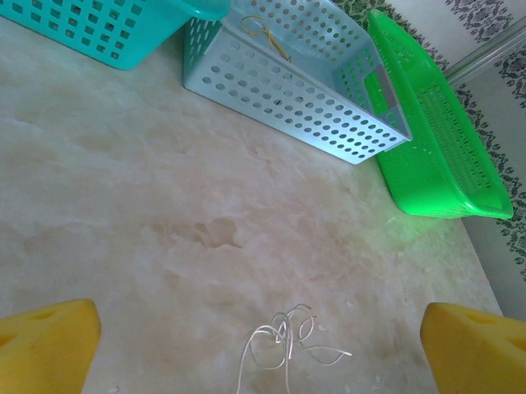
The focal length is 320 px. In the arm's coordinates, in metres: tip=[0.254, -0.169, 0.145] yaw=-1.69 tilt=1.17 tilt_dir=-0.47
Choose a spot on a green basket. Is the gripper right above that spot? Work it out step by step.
Green basket: pixel (440, 174)
Spot straight below the gripper: (110, 363)
Gap right in the picture ≈ 0.321 m
Gap up in the picture ≈ 0.233 m
Picture right, in the arm's axes = (cos(yaw), sin(yaw)) = (cos(-1.69), sin(-1.69)) = (-0.119, -0.993)
Picture up, in the arm's axes = (-sin(yaw), cos(yaw)) = (0.993, -0.119)
Move = gap right · picture right + gap up · picture up = 0.321 · (-0.119, -0.993) + 0.233 · (0.993, -0.119) = (0.193, -0.346) m
Goal = tip + move = (0.254, -0.169) + (0.193, -0.346) = (0.447, -0.515) m
Distance to move = √(0.193² + (-0.346)²) = 0.396 m
Lined up (within 0.02 m)? 0.396 ≥ 0.02, so no
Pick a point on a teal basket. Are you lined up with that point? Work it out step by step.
Teal basket: pixel (117, 32)
Spot straight below the gripper: (110, 363)
Gap right in the picture ≈ -0.062 m, ignoring height (the point only appears right of the landing spot because of the viewpoint)
Gap up in the picture ≈ 0.201 m
Picture right, in the arm's axes = (cos(yaw), sin(yaw)) = (cos(-1.69), sin(-1.69)) = (-0.119, -0.993)
Picture up, in the arm's axes = (-sin(yaw), cos(yaw)) = (0.993, -0.119)
Move = gap right · picture right + gap up · picture up = -0.062 · (-0.119, -0.993) + 0.201 · (0.993, -0.119) = (0.207, 0.038) m
Goal = tip + move = (0.254, -0.169) + (0.207, 0.038) = (0.461, -0.131) m
Distance to move = √(0.207² + 0.038²) = 0.210 m
Lined up (within 0.02 m)? 0.210 ≥ 0.02, so no
